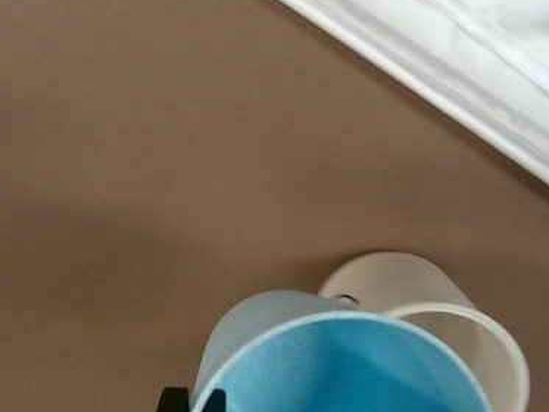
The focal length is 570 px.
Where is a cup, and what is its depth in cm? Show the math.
Location: (402, 286)
Opposite edges: (353, 259), (526, 402)
Span in the image = sqrt((526 - 353)^2 + (402 - 259)^2) = 224 px
Real span ≈ 11.1 cm
Depth = focal length * real span / span in the image = 570 * 11.1 / 224 = 28.2 cm
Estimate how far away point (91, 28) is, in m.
0.30
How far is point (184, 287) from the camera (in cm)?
34.2
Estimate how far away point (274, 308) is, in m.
0.17
